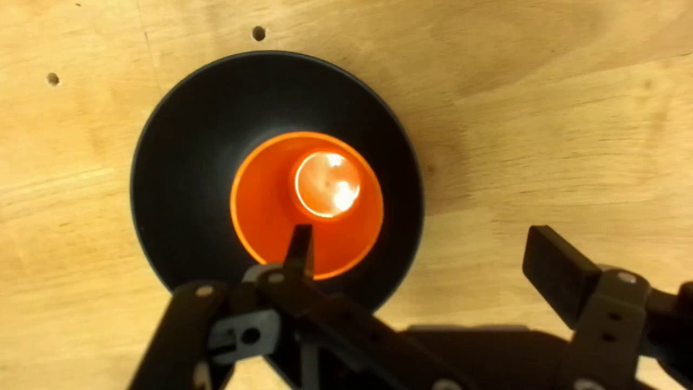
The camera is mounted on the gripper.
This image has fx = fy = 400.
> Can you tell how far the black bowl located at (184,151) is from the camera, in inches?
9.8 inches
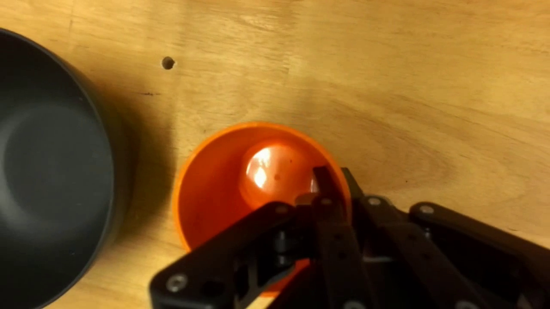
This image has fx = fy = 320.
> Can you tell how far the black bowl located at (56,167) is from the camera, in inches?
9.7 inches
